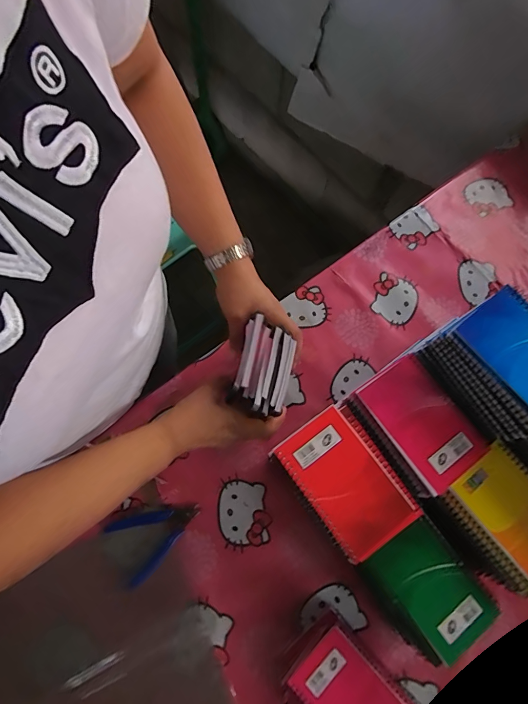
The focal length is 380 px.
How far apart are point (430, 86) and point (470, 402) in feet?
2.361

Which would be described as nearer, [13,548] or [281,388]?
[13,548]

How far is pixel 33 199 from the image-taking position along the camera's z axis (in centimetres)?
18.9

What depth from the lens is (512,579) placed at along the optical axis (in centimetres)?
39.3

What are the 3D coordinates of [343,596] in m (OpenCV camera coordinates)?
(0.103, 0.317, 0.494)

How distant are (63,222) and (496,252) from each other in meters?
0.659

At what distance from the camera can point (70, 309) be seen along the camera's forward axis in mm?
215

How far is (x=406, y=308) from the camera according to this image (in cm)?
60.5

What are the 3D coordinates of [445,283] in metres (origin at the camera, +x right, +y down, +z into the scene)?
(0.296, -0.112, 0.622)

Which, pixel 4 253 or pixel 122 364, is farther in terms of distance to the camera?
pixel 122 364

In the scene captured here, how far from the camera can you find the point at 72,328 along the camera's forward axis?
22.0 cm

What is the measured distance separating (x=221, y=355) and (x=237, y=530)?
246 mm

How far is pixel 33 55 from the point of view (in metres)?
0.173

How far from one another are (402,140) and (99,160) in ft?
2.904

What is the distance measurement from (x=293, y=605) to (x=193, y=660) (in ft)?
0.452

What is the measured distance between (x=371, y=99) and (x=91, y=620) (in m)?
1.132

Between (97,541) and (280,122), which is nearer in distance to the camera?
(97,541)

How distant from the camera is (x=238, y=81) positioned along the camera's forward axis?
1.200 meters

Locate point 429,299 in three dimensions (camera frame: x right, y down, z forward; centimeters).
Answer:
(26.5, -8.4, 61.0)

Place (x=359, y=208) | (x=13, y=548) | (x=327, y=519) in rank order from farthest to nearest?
(x=359, y=208) > (x=327, y=519) > (x=13, y=548)

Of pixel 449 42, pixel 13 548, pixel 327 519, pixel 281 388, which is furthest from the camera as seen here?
pixel 449 42

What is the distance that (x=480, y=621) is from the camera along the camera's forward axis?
0.402 meters

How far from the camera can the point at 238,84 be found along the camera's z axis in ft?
3.962
